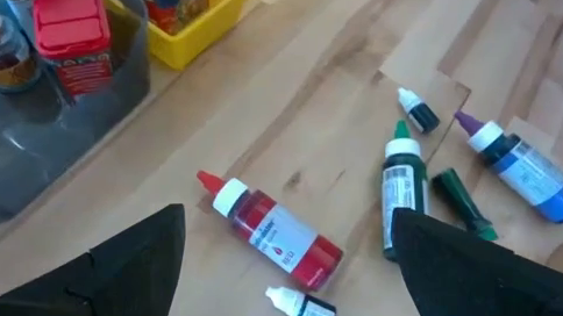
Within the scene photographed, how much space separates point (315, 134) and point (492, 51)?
0.768 feet

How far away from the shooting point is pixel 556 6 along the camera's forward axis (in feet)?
1.549

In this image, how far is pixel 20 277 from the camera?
24.6cm

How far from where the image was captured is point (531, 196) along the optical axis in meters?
0.319

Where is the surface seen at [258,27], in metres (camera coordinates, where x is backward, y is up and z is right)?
(-0.386, 0.135, -0.024)

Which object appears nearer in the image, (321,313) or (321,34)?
(321,313)

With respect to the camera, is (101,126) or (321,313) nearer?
(321,313)

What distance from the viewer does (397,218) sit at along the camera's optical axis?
0.354 feet

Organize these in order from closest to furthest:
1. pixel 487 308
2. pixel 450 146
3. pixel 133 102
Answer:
pixel 487 308, pixel 133 102, pixel 450 146

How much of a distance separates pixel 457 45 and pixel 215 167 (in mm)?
296

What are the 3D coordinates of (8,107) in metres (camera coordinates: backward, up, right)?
(-0.301, 0.043, -0.231)

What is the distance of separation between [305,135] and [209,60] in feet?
0.386

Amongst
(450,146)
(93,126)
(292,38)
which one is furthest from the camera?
(292,38)

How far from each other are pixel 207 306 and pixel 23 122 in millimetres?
214

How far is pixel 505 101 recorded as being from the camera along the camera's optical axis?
388 millimetres

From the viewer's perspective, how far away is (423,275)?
3.64 inches

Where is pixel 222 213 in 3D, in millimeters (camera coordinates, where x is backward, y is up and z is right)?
(-269, -40, -43)

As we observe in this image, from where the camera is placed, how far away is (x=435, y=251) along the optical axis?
0.288 feet

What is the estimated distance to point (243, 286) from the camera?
267mm

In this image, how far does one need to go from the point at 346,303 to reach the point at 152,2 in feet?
0.931

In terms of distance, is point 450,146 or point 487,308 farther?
point 450,146

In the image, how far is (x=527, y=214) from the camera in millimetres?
331

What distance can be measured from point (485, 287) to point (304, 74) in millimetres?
311
